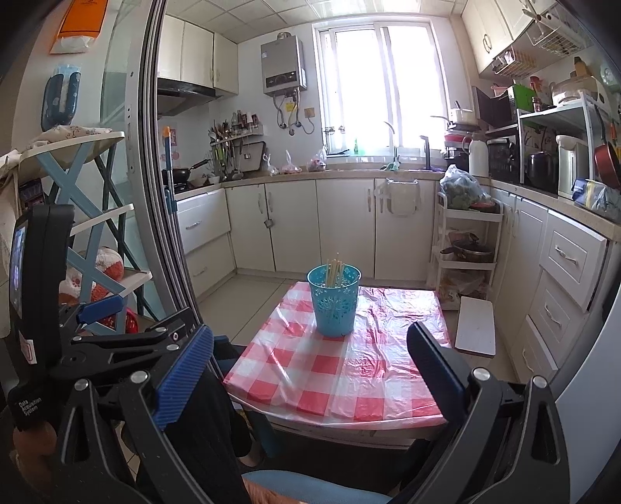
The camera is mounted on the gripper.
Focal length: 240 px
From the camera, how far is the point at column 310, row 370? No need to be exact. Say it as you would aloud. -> Fifty centimetres
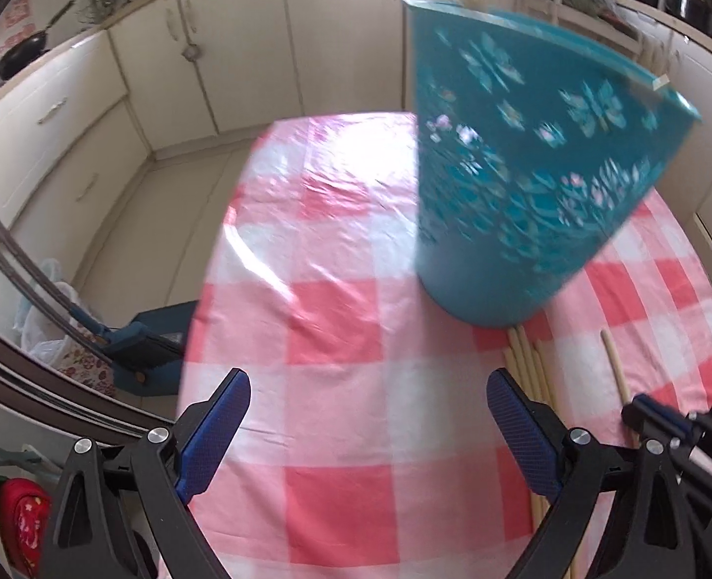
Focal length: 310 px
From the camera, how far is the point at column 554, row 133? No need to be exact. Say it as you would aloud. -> Six centimetres
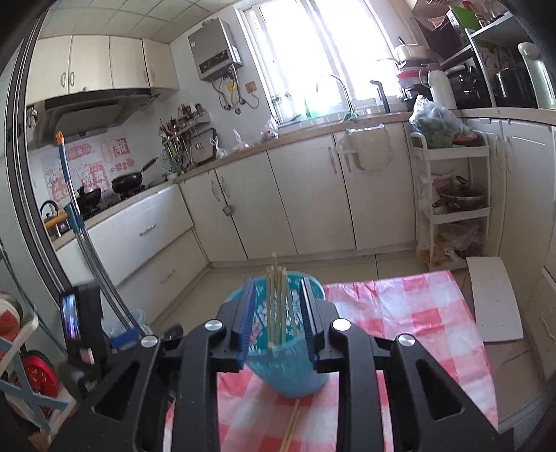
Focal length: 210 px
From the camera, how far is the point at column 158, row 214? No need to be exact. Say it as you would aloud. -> One hundred twenty-one centimetres
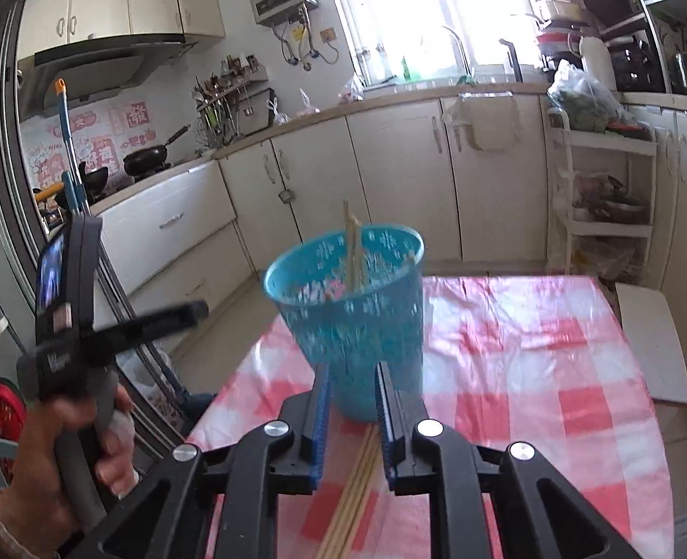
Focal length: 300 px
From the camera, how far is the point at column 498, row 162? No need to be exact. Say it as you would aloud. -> Ninety-four centimetres
